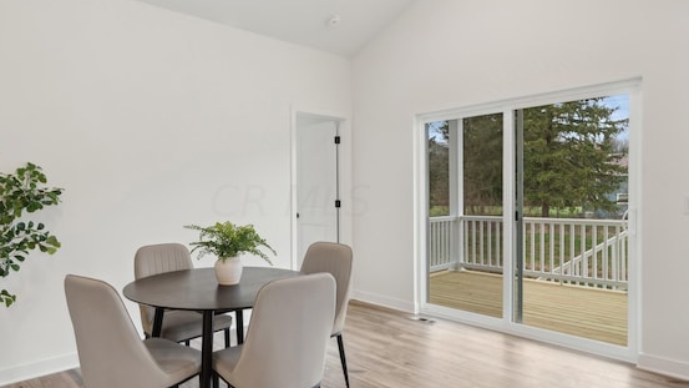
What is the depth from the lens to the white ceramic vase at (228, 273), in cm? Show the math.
Edges: (228, 257), (228, 286)
Actual span across the view ≈ 15.1 cm
Apparent span = 286 - 257 = 29 px
Focal length ≈ 450 px
Depth = focal length · actual span / apparent span = 450 · 15.1 / 29 = 234.3 cm
